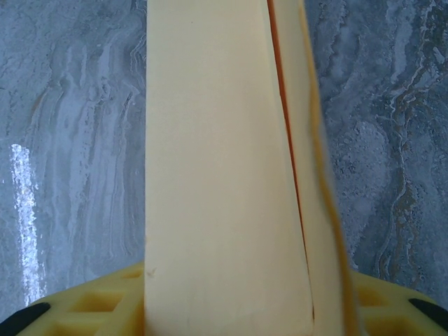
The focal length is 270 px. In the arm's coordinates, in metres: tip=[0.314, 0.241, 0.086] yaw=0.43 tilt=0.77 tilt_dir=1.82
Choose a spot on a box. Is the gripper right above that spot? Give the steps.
Box: at (224, 175)
Going straight down, the gripper lands at: (228, 271)
Gap right in the picture ≈ -0.005 m
Gap up in the picture ≈ 0.024 m
Picture right, in the arm's axes = (cos(yaw), sin(yaw)) = (cos(0.43), sin(0.43)) = (0.909, 0.417)
Picture up, in the arm's axes = (-sin(yaw), cos(yaw)) = (-0.417, 0.909)
Move = gap right × picture right + gap up × picture up = -0.005 × (0.909, 0.417) + 0.024 × (-0.417, 0.909) = (-0.015, 0.020) m
Goal = tip + move = (0.314, 0.241) + (-0.015, 0.020) = (0.299, 0.261) m
Distance to move = √((-0.015)² + 0.020²) = 0.025 m
Lined up (within 0.02 m)? 0.025 ≥ 0.02, so no
